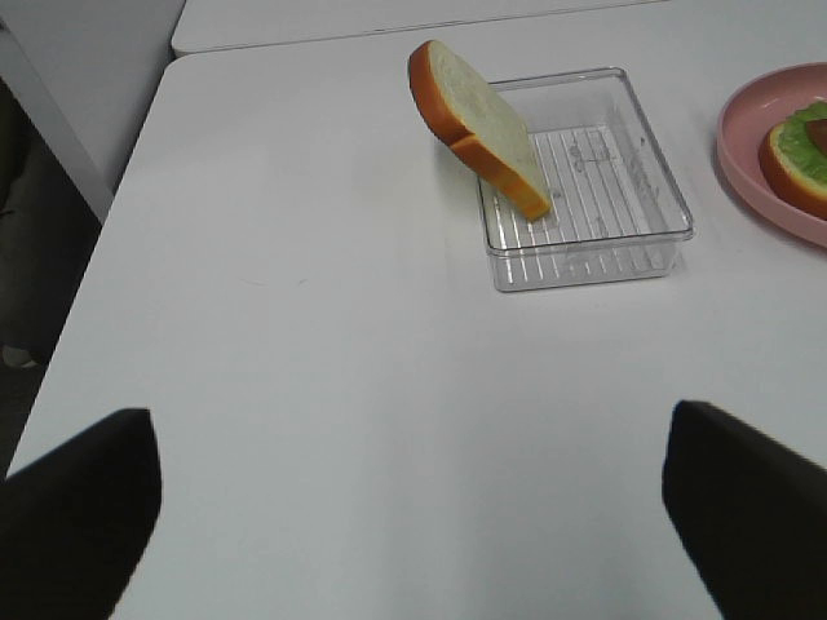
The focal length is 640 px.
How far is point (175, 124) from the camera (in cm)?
61.5
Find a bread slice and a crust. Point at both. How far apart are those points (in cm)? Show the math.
Bread slice: at (463, 110), depth ≈ 43.3 cm
Crust: at (429, 100), depth ≈ 41.8 cm
Gap in the image plane ≈ 2.3 cm
Depth gap = 43.3 - 41.8 = 1.5 cm
Total distance = √(gap in the image plane² + depth gap²) = √(2.3² + 1.5²) = 2.7 cm
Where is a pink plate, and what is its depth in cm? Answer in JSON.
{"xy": [770, 97], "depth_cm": 53.0}
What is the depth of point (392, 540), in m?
0.346
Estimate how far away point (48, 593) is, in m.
0.086
